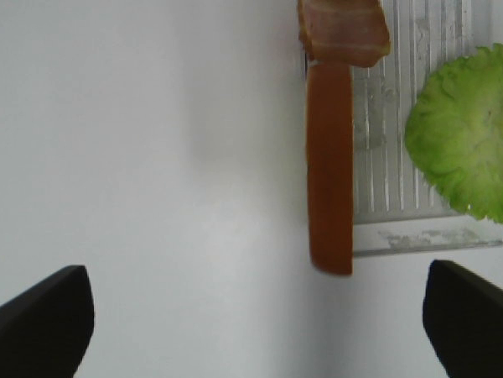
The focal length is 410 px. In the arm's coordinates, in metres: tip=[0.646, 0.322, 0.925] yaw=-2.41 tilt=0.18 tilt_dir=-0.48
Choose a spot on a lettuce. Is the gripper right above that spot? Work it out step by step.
Lettuce: pixel (467, 122)
Spot straight below the gripper: (269, 175)
Offset right in the image ≈ 0.135 m
Offset up in the image ≈ 0.043 m
Image right, in the arm's axes = (cos(yaw), sin(yaw)) = (cos(-2.41), sin(-2.41)) = (-0.744, -0.668)
Image up, in the arm's axes = (-sin(yaw), cos(yaw)) = (0.668, -0.744)
Move = offset right × image right + offset up × image up = 0.135 × (-0.744, -0.668) + 0.043 × (0.668, -0.744) = (-0.072, -0.122) m
New position = tip + move = (0.646, 0.322) + (-0.072, -0.122) = (0.574, 0.200) m
Distance to move = √((-0.072)² + (-0.122)²) = 0.142 m
Lined up (within 0.02 m)? 0.142 ≥ 0.02, so no
